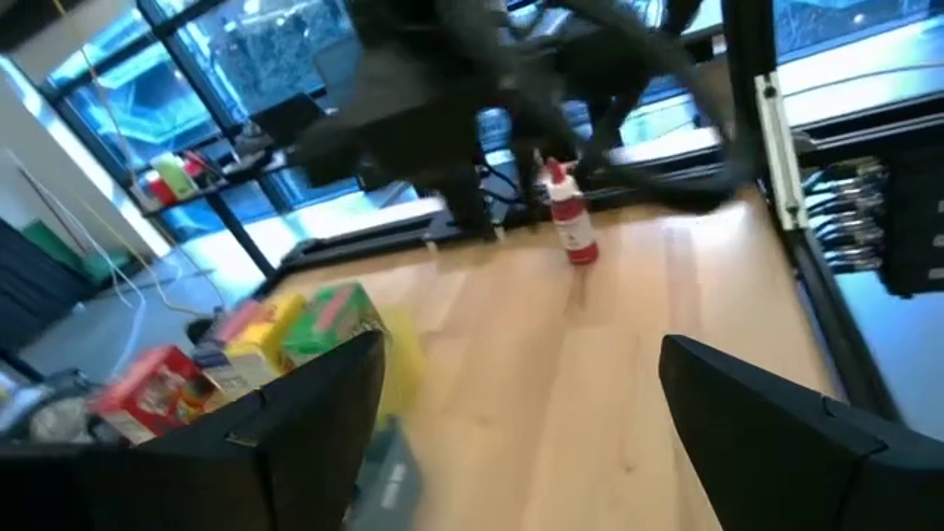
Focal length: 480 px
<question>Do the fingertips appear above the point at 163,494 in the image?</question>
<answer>Yes.</answer>
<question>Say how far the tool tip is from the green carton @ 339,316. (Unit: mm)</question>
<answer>Roughly 301 mm.</answer>
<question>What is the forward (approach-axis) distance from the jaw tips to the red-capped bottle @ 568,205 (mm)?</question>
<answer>Roughly 383 mm.</answer>
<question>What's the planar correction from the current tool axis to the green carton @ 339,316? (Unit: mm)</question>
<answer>Left by 121 mm, then down by 111 mm.</answer>
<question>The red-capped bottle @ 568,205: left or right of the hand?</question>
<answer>Right.</answer>
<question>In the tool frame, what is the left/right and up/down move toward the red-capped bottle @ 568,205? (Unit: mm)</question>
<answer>Right by 82 mm, then down by 49 mm.</answer>
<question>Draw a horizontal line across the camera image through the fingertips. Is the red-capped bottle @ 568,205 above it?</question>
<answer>Yes.</answer>
